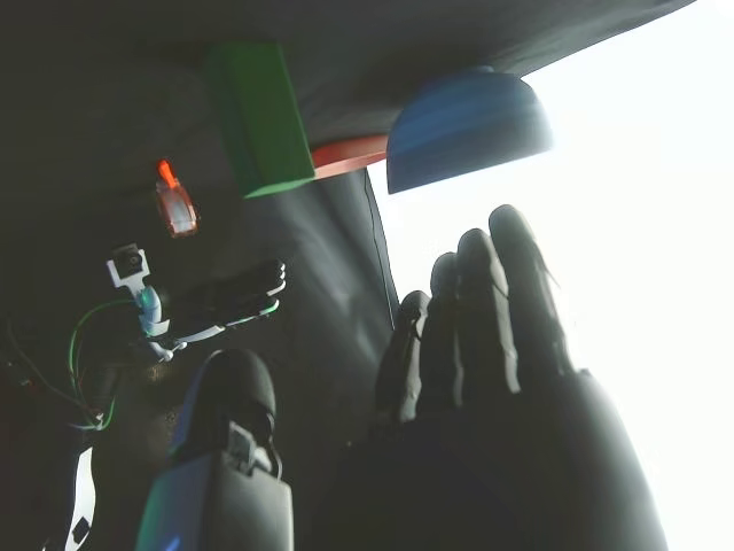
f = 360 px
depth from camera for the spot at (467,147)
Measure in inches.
9.2 in
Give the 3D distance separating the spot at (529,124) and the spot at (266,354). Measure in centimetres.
64.5 cm
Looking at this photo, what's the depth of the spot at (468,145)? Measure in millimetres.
232 mm
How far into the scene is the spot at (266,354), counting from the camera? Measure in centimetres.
71.8 cm
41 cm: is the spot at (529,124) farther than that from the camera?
no
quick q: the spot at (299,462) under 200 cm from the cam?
yes
